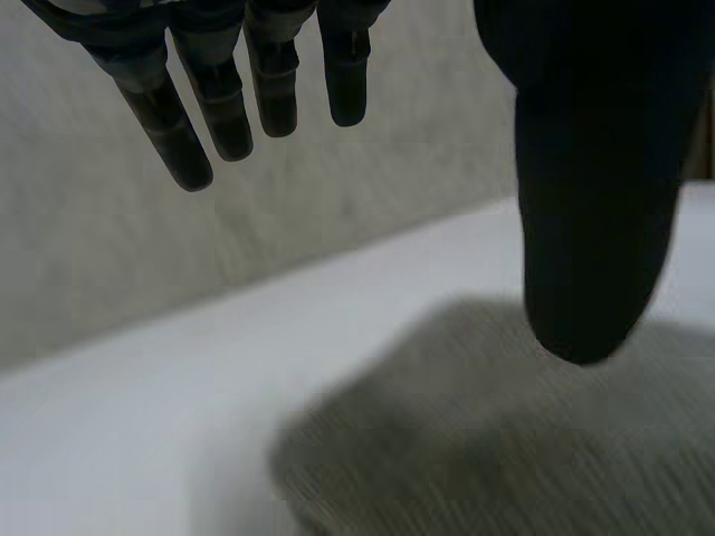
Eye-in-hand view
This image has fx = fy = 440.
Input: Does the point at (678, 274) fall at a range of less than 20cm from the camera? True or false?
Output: false
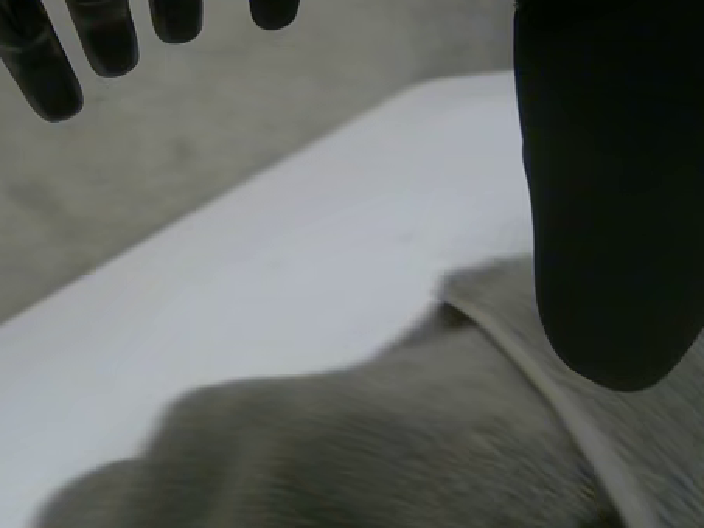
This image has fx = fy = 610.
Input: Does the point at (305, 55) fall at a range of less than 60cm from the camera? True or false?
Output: false
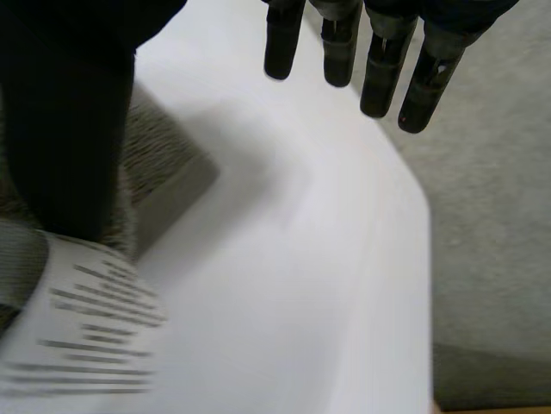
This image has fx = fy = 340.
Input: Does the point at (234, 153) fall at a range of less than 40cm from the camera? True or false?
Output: true
